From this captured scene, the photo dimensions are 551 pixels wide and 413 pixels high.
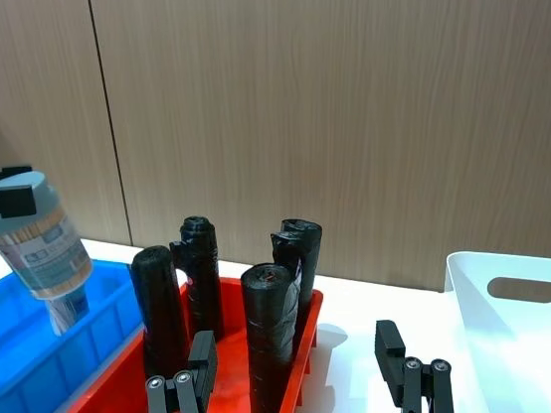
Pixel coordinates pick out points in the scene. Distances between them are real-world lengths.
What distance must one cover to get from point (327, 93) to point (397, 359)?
469 mm

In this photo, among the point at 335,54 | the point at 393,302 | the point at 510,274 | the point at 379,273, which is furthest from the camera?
the point at 379,273

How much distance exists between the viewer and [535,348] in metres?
0.462

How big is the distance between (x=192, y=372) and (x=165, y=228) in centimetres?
62.0

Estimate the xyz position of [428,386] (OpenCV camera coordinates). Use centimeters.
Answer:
(5.3, 6.2, 13.1)

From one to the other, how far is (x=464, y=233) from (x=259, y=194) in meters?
0.319

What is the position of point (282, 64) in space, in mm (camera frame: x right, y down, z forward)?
(11, -204, 563)

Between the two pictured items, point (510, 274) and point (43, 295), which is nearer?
point (43, 295)

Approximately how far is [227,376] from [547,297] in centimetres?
45.8

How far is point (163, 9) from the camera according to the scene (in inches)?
23.43

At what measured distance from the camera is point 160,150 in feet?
2.230

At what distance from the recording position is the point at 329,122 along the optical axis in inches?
22.32

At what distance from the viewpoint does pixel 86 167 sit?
2.448ft

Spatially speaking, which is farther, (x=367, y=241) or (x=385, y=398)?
(x=367, y=241)

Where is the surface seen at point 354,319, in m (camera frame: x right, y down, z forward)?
(0.111, 0.158, 0.541)

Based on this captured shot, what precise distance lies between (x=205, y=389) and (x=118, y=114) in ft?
2.091

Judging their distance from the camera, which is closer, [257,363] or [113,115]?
[257,363]

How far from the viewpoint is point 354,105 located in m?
0.548

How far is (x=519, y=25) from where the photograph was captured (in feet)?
1.485

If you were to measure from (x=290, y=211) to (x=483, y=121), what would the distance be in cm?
30.5

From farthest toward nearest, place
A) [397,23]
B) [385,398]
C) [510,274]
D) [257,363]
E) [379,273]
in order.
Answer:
[379,273] > [397,23] > [510,274] > [385,398] > [257,363]

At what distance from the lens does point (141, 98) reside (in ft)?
2.161

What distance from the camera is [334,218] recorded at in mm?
615
